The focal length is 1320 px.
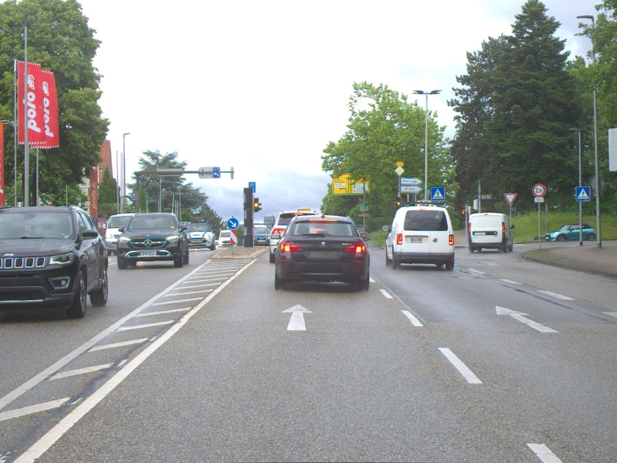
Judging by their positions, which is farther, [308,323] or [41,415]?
[308,323]

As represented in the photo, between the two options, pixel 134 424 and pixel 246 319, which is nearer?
pixel 134 424

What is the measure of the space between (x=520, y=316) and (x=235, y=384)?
9295 mm

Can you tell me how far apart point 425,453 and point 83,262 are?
11.4 meters

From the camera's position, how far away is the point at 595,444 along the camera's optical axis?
8.99 m

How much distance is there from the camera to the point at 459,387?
11.5 metres

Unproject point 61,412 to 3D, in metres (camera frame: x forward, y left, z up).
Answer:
(9.99, 1.86, -1.36)

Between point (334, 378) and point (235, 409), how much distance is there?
201 cm

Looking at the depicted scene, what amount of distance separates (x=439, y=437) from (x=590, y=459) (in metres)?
1.16

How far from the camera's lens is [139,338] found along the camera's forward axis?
1588 cm

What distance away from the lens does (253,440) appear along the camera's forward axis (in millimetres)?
8767

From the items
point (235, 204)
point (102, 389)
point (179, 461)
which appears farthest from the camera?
point (235, 204)

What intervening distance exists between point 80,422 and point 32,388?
2007mm

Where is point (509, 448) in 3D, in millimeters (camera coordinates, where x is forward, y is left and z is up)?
(8732, -1329, -1426)

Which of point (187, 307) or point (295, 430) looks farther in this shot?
point (187, 307)

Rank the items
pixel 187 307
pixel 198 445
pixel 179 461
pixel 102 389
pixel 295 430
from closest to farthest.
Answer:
pixel 179 461, pixel 198 445, pixel 295 430, pixel 102 389, pixel 187 307

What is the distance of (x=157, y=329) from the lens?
17013mm

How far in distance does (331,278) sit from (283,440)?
15.6m

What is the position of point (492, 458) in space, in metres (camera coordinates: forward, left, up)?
(8.31, -1.16, -1.42)

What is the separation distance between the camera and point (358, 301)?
75.2 ft

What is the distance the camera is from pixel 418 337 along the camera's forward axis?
53.4ft

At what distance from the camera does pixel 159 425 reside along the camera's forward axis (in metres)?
9.41

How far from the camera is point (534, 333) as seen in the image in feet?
56.1
